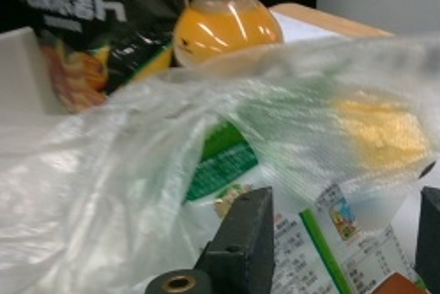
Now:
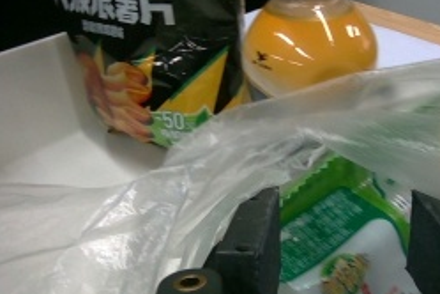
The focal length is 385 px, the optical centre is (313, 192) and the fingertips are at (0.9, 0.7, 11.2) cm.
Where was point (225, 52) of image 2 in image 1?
[170, 45]
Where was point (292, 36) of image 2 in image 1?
[210, 27]
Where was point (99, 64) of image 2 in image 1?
[60, 55]
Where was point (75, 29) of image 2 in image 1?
[39, 24]
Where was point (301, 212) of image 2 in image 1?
[209, 157]
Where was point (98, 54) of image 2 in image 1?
[59, 45]
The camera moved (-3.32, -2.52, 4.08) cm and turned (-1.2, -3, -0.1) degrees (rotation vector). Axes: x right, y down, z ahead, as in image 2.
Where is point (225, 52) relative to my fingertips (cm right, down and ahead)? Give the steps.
Match in image 1: (170, 45)
Lens distortion: small
Without the rotation = (170, 45) rotated by (1.2, 3, 0.1) degrees = (192, 38)
Shift in x = 192 − 225 = -33 px
Pixels from centre = 192 − 313 = -121 px
Depth = (focal length × move right − pixels from centre × move ahead) / shift = (385 × (-3.32) − (-121) × 4.08) / (-33) = (-1278.2 − (-493.68)) / (-33) = -784.52 / (-33) = 23.8 cm
Right of the camera = (x − centre x) × depth / focal length = (225 − 313) × 23.8 / 385 = -5.4 cm
Down from the camera = (y − centre y) × depth / focal length = (52 − 192) × 23.8 / 385 = -8.7 cm
Offset = (right, down, depth) − fingertips = (-5.4, -8.7, 23.8) − (0.9, 0.7, 11.2) = (-6.3, -9.4, 12.6) cm
Would the fingertips close on that exact spot? no
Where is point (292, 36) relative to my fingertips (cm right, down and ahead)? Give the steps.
Match in image 1: (210, 27)
Lens distortion: small
Without the rotation = (210, 27) rotated by (1.2, 3, 0.1) degrees = (231, 19)
Shift in x = 231 − 292 = -61 px
Pixels from centre = 231 − 313 = -82 px
Depth = (focal length × move right − pixels from centre × move ahead) / shift = (385 × (-3.32) − (-82) × 4.08) / (-61) = (-1278.2 − (-334.56)) / (-61) = -943.64 / (-61) = 15.5 cm
Right of the camera = (x − centre x) × depth / focal length = (292 − 313) × 15.5 / 385 = -0.8 cm
Down from the camera = (y − centre y) × depth / focal length = (36 − 192) × 15.5 / 385 = -6.3 cm
Offset = (right, down, depth) − fingertips = (-0.8, -6.3, 15.5) − (0.9, 0.7, 11.2) = (-1.7, -7.0, 4.3) cm
Would the fingertips close on that exact spot? no
